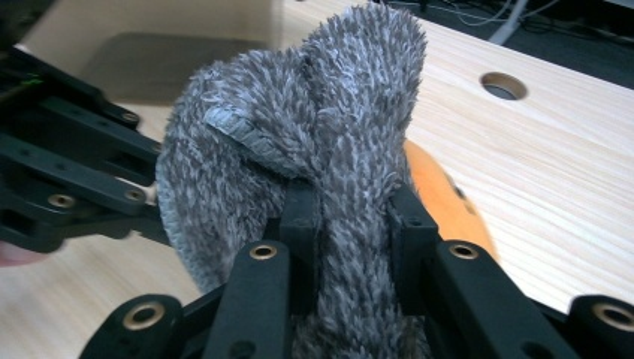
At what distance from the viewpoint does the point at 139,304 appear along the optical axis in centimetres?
6.1

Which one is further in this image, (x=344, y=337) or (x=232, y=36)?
(x=232, y=36)

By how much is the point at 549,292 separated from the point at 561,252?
1.45 inches

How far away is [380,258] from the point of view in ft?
0.257

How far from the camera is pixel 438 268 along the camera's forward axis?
0.224 ft

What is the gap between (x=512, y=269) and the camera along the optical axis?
0.722 ft

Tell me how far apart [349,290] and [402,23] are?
80mm

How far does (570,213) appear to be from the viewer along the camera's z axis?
252mm

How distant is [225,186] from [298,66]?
0.042 m

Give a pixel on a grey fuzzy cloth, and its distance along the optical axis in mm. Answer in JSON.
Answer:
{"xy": [299, 141], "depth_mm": 90}

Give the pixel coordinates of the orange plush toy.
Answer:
(441,195)

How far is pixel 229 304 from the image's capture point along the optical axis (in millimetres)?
56

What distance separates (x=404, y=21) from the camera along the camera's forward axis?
0.325ft

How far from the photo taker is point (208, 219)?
3.67 inches

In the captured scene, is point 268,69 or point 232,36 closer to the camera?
point 268,69

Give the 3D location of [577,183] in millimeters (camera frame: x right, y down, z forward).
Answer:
(221, 2, 271)

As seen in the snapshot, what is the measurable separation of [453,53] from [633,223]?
245 mm

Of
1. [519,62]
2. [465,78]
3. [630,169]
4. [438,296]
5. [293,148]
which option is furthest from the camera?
[519,62]

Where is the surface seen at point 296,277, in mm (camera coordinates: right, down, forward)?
(-4, 22, 75)
